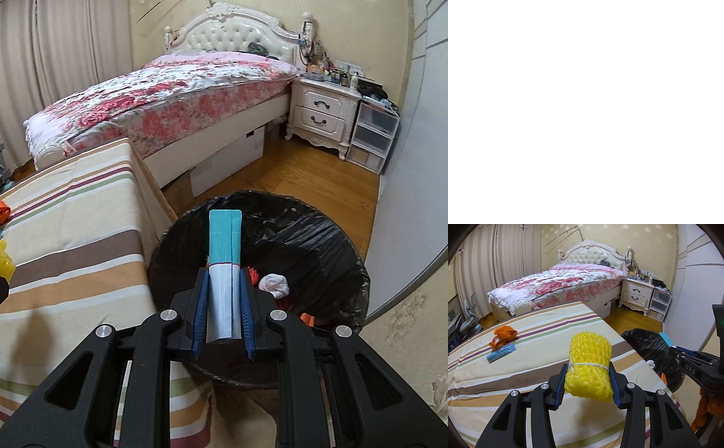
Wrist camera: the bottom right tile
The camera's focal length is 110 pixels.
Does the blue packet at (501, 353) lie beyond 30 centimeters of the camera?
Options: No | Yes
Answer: No
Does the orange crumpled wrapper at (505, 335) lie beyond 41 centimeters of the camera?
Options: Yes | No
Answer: No
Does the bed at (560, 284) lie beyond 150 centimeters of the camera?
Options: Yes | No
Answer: No
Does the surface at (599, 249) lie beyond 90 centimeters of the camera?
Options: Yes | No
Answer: Yes
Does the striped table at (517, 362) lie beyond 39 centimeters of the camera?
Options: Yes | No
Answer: No
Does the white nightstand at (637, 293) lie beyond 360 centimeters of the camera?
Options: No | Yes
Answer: No
